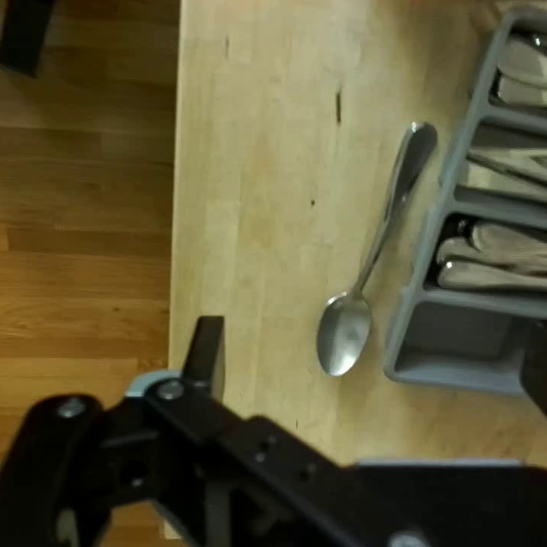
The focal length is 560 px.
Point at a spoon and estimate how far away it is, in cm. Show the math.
Position in the image: (374, 254)
Opposite edges: (328, 374), (416, 122)
Apparent span = sqrt((416 - 328)**2 + (374 - 122)**2) = 267 px
Physical span ~ 19.4 cm
Distance = focal length * physical span / apparent span = 560 * 19.4 / 267 = 40.7 cm
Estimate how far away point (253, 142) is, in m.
0.370
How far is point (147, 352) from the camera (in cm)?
143.1
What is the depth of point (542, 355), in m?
0.149
